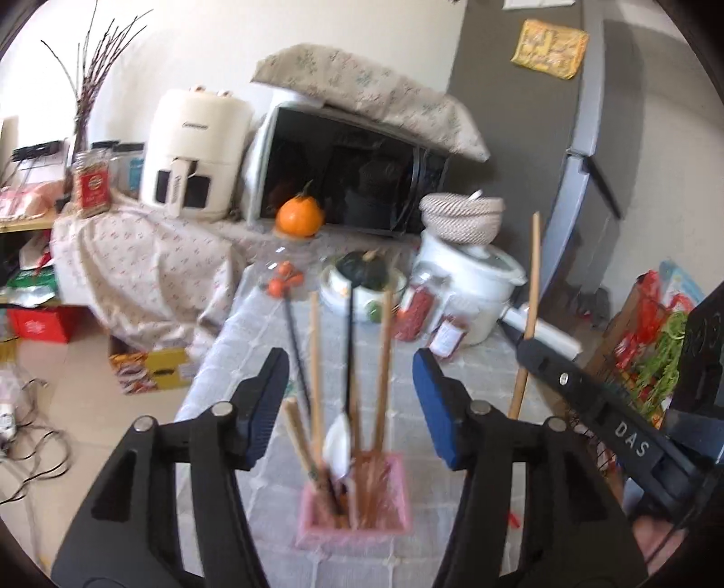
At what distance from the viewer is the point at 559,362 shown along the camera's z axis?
120 millimetres

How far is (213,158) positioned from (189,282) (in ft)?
0.888

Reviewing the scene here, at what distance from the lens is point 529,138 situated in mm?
576

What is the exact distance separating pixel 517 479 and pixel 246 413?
39.8 cm

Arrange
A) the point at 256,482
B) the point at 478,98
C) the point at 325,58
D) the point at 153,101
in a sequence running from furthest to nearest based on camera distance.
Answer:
the point at 478,98
the point at 153,101
the point at 325,58
the point at 256,482

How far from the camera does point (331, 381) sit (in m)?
0.380

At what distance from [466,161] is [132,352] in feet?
3.588

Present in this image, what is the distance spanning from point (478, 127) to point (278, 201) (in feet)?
2.236

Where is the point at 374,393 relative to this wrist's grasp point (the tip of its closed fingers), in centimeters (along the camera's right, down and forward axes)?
(3.7, 12.2, 25.1)

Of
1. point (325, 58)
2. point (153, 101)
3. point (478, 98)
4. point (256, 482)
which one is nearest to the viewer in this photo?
point (256, 482)

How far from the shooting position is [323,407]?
33.7 cm

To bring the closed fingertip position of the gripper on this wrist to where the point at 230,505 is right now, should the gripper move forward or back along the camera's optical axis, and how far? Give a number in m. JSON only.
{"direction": "back", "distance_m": 0.086}

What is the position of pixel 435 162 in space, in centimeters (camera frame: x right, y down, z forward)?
(21.7, -30.9, 63.2)

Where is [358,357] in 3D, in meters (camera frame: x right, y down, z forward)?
(0.014, 0.117, 0.441)

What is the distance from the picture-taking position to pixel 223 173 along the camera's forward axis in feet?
1.742

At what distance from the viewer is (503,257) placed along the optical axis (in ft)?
1.836

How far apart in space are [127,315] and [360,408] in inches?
21.24

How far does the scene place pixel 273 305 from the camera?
0.501 metres

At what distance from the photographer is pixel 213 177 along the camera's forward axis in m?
0.512

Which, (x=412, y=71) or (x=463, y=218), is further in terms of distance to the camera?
(x=412, y=71)

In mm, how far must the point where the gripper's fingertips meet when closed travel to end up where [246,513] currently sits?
215

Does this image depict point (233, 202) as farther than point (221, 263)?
Yes

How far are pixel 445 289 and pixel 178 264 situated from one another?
0.534m

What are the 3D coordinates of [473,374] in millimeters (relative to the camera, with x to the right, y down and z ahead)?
(231, 167, 462)

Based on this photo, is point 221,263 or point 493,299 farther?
point 221,263

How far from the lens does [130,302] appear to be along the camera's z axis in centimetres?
48.0

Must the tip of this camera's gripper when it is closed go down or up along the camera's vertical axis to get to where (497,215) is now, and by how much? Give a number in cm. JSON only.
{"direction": "up", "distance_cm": 16.9}
